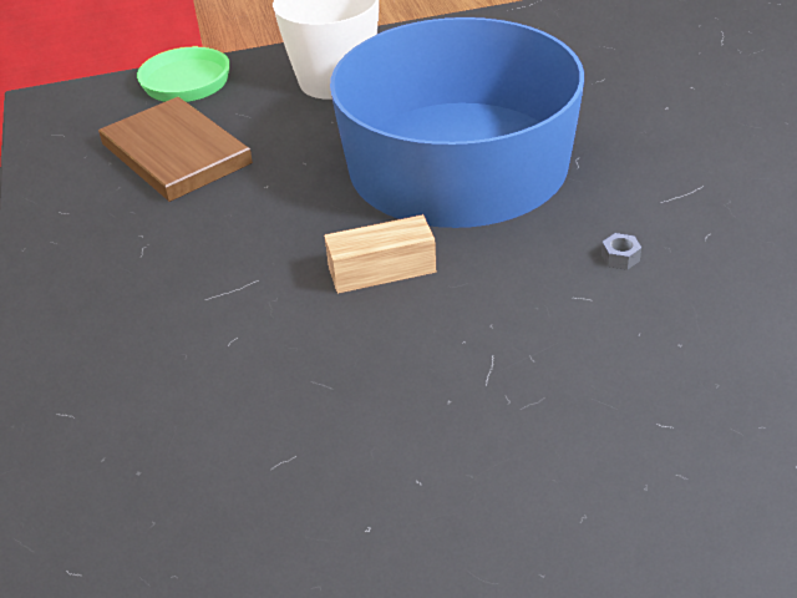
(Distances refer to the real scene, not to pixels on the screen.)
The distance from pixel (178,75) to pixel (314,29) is 11.5 centimeters.
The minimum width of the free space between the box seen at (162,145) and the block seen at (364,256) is 10.3 centimeters.
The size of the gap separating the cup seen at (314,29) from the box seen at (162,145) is 6.3 centimeters.
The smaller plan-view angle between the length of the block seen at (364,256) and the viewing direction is 78°.
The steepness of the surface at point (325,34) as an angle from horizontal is 83°.
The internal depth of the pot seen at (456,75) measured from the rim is 5.1 centimeters.
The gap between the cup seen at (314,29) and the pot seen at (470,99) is 2.4 centimeters.
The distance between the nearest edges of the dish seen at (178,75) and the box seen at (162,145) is 0.8 centimeters.
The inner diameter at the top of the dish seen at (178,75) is 5.3 centimeters.
